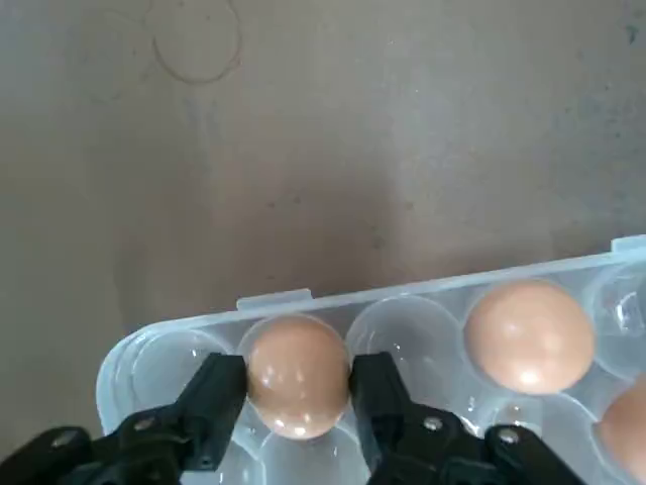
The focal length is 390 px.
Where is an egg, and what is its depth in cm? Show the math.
Position in the image: (528, 332)
Endpoints: (491, 377), (571, 297)
Size in the image = √((571 - 491)² + (377 - 297)²) = 113 px
True size ≈ 4.1 cm
Depth = focal length · true size / size in the image = 390 · 4.1 / 113 = 14.2 cm
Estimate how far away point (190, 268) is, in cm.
19.1
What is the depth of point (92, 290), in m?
0.20
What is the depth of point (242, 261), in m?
0.19
